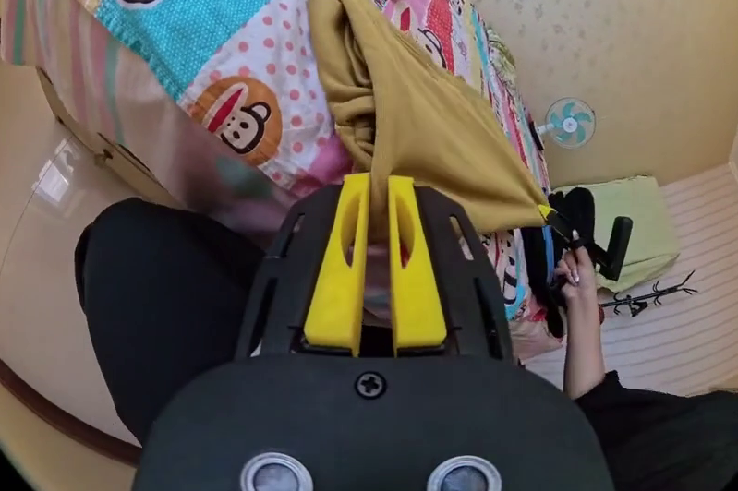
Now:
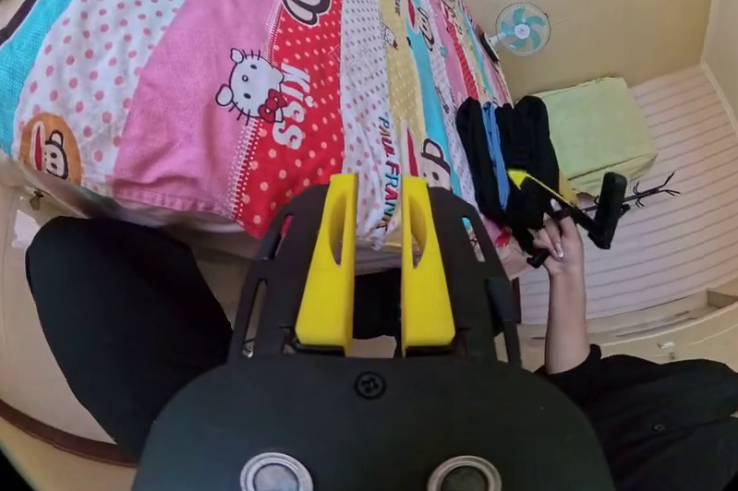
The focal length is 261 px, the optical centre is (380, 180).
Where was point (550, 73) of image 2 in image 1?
[589, 167]
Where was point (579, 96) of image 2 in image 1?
[612, 192]
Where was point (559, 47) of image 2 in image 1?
[599, 143]
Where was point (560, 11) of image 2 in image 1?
[605, 109]
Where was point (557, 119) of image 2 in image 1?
hidden
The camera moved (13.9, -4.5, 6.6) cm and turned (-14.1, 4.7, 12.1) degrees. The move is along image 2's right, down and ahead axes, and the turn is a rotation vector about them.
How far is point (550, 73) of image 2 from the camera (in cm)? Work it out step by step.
Same point in image 1: (589, 167)
Lens distortion: too large to triangulate
Depth ≈ 203.0 cm
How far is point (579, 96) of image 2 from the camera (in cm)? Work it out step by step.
Same point in image 1: (612, 192)
Lens distortion: too large to triangulate
Depth ≈ 201.7 cm
